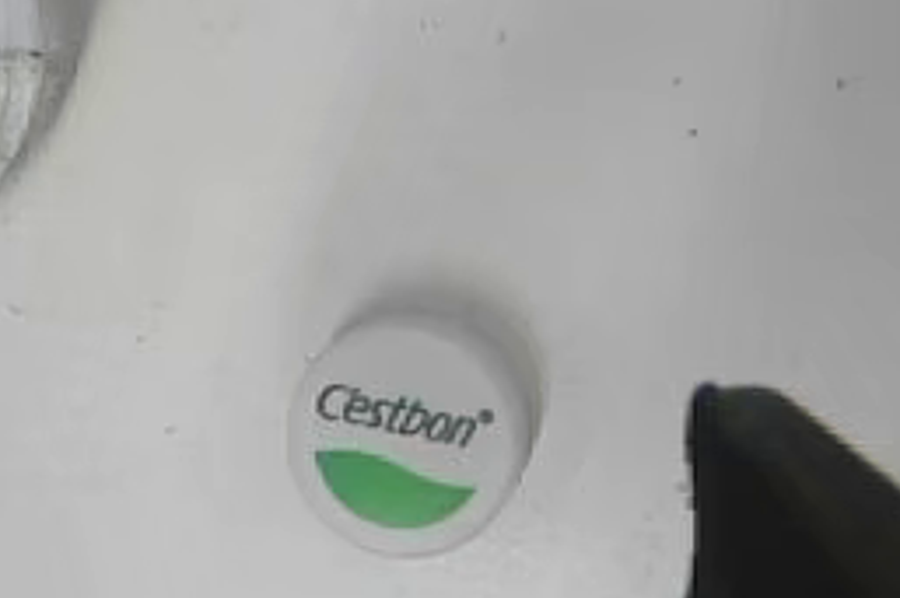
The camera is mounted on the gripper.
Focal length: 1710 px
the cap @ (x=421, y=424) width: 31 millimeters
range to the cap @ (x=421, y=424): 227 millimeters
